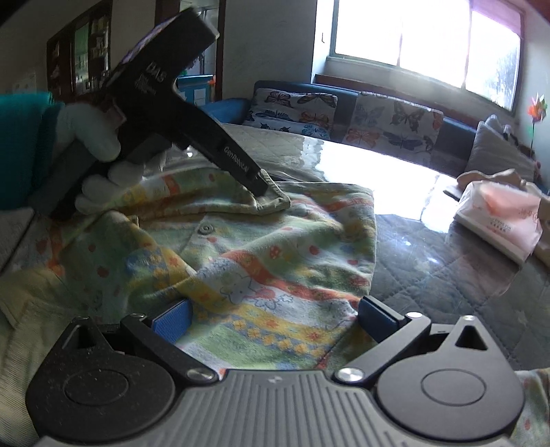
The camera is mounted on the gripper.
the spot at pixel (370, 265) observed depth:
19 centimeters
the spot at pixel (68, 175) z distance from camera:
14 centimeters
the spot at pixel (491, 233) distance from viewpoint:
23 centimeters
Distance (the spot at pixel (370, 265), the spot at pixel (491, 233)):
19 centimeters
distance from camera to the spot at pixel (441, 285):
19 centimeters
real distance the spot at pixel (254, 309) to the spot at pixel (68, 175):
17 centimeters
